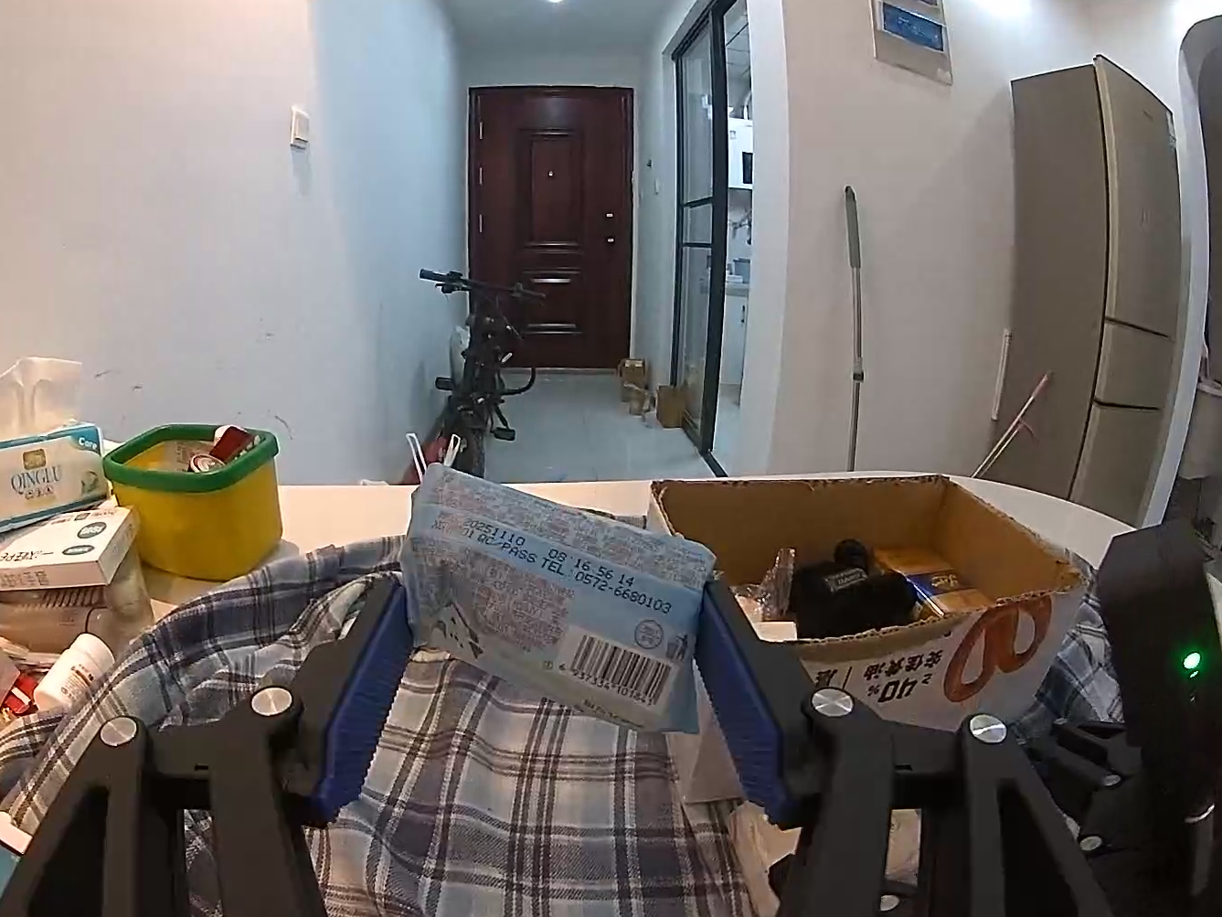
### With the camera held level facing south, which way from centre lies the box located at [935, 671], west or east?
west

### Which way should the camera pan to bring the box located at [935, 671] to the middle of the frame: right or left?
right

